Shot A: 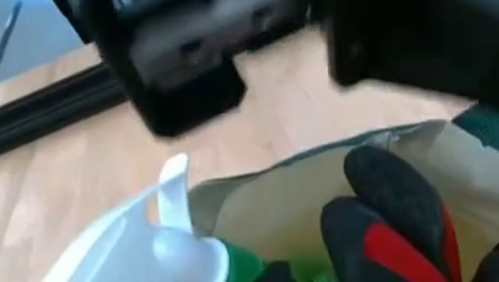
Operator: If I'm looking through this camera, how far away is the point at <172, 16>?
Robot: Looks like 12.3 cm.
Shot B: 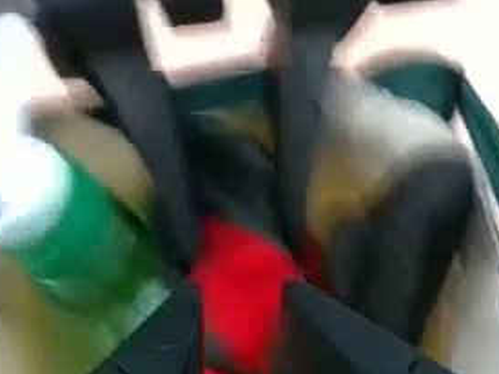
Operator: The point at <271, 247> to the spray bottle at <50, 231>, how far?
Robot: It comes to 5.3 cm.
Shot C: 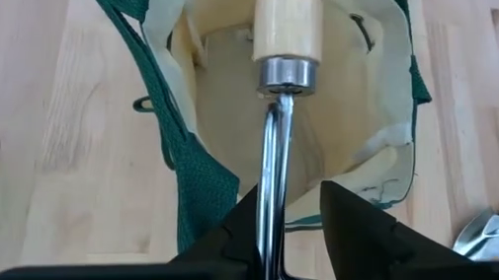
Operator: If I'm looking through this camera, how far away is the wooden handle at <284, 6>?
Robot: Estimated at 8.7 cm.
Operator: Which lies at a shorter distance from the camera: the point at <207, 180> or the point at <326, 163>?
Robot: It looks like the point at <207, 180> is nearer.
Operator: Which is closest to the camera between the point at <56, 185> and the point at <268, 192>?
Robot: The point at <268, 192> is closer.
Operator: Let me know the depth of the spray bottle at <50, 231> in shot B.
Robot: The camera is 13.7 cm from the spray bottle at <50, 231> in shot B.
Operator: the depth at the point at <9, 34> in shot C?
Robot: Approximately 28.8 cm.
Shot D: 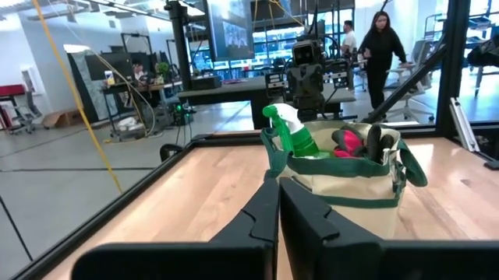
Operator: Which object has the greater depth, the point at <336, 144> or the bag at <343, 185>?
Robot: Farther: the point at <336, 144>
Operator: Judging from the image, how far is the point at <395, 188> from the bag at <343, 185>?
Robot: Just about 5.7 cm.
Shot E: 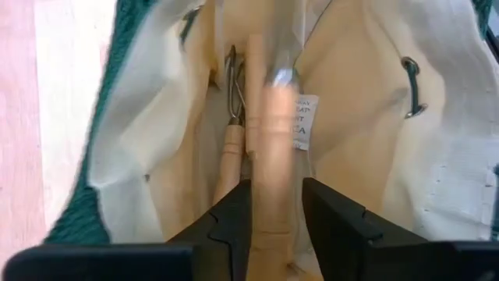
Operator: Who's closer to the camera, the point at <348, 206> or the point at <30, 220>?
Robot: The point at <348, 206> is closer.
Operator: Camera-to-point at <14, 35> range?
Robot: 20.3 cm from the camera.
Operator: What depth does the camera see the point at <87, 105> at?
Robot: The depth is 19.7 cm.
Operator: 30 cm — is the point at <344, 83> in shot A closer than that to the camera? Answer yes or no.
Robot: Yes.
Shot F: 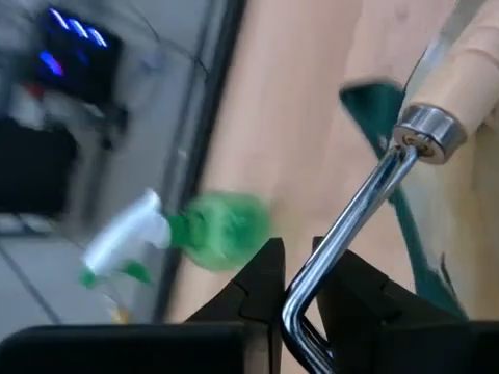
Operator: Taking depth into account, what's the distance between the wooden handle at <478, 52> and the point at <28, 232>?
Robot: ~269.0 cm
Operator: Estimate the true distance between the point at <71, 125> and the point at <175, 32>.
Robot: I get 92.7 cm.
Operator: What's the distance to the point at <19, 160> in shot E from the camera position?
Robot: Its depth is about 17.8 cm.
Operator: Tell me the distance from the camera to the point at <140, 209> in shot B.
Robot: I'd estimate 15.6 cm.
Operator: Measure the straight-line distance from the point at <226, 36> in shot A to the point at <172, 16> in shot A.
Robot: Approximately 1.5 cm.
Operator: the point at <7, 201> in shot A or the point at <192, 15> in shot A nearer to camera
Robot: Looks like the point at <192, 15> in shot A.
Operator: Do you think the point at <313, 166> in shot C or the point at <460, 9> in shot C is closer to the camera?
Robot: The point at <313, 166> in shot C is nearer.
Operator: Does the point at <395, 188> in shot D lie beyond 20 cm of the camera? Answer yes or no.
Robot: Yes.
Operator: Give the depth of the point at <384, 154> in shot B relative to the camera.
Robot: 15.0 cm, roughly.
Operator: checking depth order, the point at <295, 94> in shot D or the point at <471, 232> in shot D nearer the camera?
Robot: That's the point at <471, 232> in shot D.
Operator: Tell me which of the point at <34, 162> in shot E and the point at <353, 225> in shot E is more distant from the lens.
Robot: the point at <34, 162> in shot E
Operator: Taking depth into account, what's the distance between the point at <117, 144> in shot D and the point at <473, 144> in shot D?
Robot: It's about 460.5 cm.
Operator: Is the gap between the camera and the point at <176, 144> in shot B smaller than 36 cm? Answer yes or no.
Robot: Yes.
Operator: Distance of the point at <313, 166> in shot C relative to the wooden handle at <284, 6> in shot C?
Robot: The distance is about 21.9 cm.
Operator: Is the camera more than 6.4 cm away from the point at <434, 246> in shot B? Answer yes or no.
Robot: Yes.
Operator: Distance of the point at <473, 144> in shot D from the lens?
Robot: 58.2 cm.
